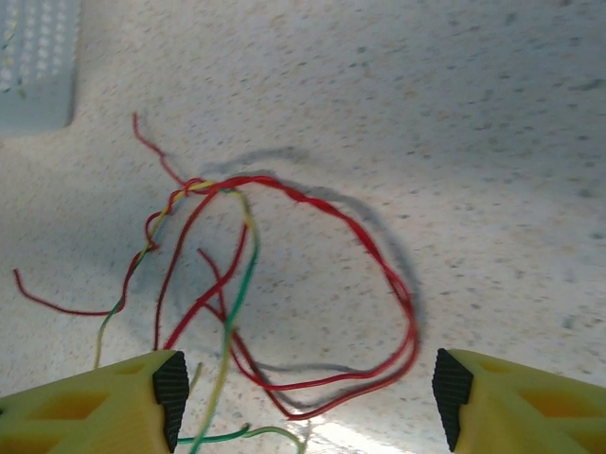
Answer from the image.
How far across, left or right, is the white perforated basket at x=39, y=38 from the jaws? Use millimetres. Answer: Left by 268 millimetres.
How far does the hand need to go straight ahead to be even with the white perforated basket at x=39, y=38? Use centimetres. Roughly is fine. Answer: About 34 centimetres.
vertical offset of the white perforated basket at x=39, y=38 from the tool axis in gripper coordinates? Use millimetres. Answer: Up by 83 millimetres.
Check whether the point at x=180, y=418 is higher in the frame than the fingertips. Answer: No.
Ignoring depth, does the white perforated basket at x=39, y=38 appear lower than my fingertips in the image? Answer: No.
